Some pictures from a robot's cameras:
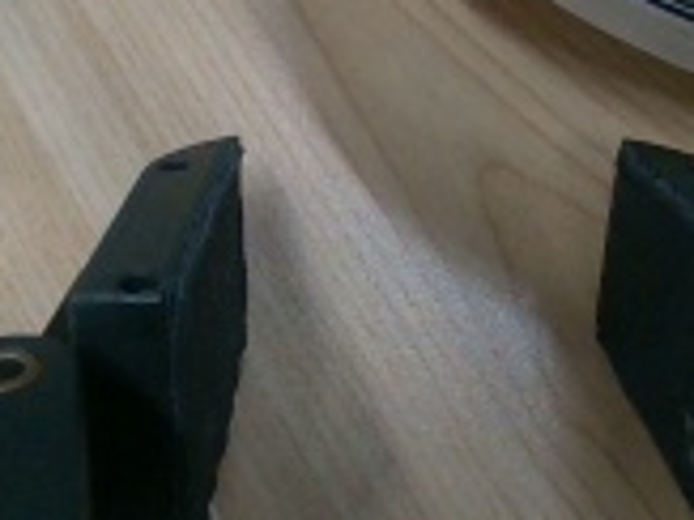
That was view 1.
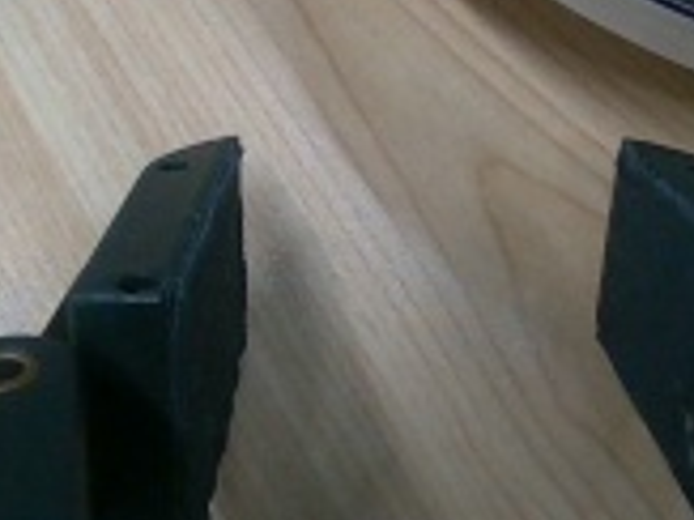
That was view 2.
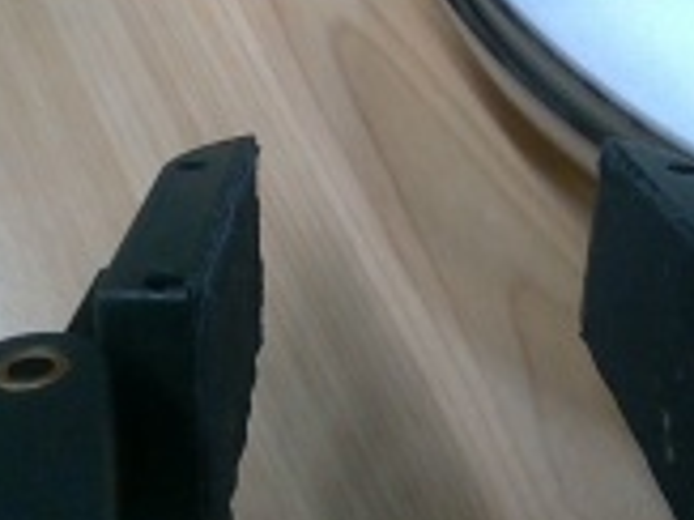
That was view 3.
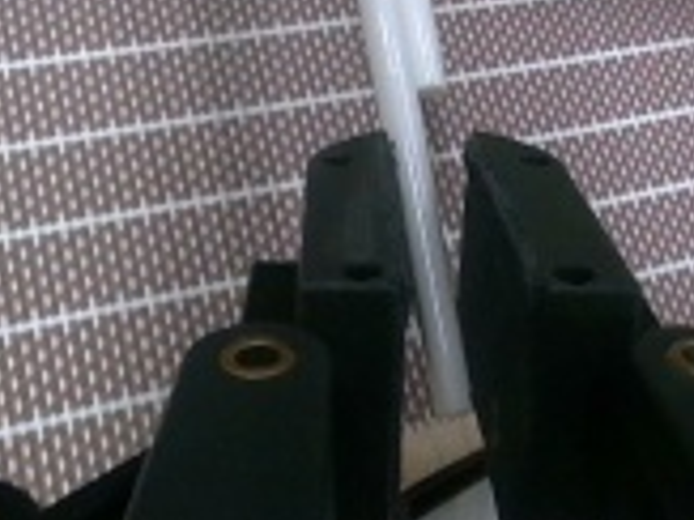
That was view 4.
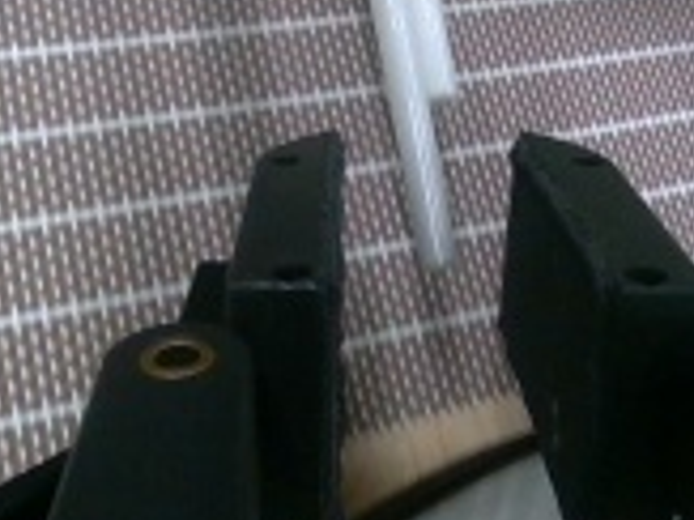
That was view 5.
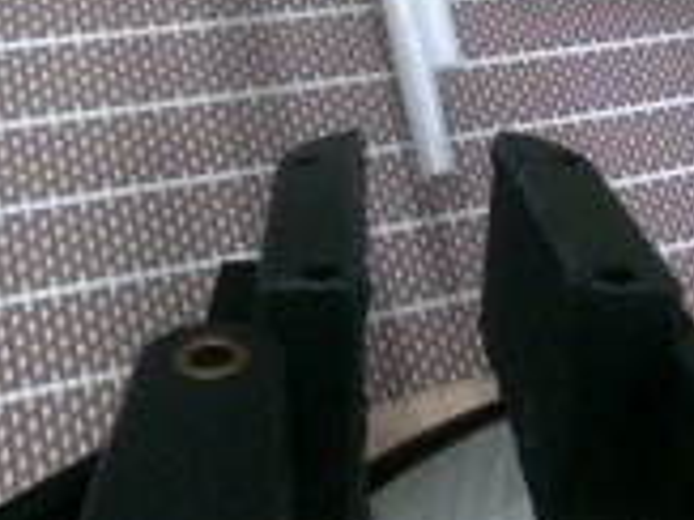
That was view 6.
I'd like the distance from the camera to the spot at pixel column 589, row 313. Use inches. ~2.9 inches
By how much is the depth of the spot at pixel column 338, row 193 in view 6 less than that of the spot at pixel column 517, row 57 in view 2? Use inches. 1.5 inches
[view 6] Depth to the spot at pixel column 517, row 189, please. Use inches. ~3.6 inches
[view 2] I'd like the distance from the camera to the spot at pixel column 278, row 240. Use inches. ~4.5 inches
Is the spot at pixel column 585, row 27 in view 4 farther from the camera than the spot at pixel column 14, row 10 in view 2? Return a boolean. true
